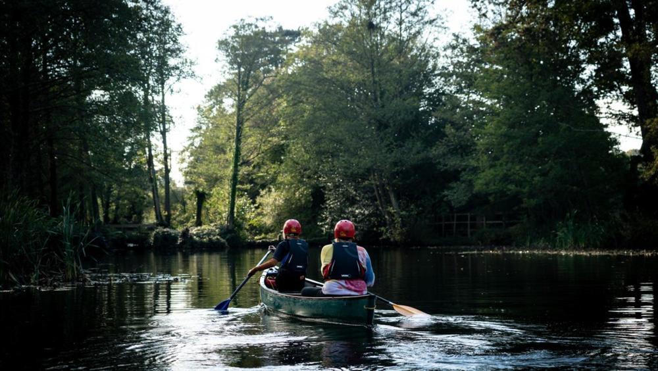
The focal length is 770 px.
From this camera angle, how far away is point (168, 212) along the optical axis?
173ft

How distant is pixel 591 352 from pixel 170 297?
980cm

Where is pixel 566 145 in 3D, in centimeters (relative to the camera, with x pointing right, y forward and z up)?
(1085, 3506, 185)

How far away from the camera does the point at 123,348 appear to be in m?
9.84

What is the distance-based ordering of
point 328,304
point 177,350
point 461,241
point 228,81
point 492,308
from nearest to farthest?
point 177,350 < point 328,304 < point 492,308 < point 461,241 < point 228,81

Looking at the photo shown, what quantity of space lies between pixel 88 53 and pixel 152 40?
3345 mm

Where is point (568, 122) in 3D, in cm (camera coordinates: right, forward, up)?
(1125, 3603, 298)

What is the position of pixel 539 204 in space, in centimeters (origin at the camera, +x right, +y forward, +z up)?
(1067, 3900, -95)

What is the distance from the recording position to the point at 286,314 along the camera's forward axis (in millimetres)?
13000

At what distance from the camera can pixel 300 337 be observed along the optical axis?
10609 mm

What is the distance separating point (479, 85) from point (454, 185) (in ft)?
19.1

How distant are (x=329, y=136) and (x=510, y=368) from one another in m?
38.3

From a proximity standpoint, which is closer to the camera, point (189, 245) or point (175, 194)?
point (189, 245)

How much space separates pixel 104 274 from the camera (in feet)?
75.7

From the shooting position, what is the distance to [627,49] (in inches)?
1123

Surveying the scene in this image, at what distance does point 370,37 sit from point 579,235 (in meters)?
17.8

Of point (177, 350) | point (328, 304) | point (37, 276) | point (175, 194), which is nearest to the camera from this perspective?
point (177, 350)

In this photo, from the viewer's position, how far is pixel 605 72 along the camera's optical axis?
1267 inches

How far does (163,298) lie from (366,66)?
3059 centimetres

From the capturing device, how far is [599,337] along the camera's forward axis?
32.9ft

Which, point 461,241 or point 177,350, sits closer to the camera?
point 177,350

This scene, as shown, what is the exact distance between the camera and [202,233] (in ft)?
156
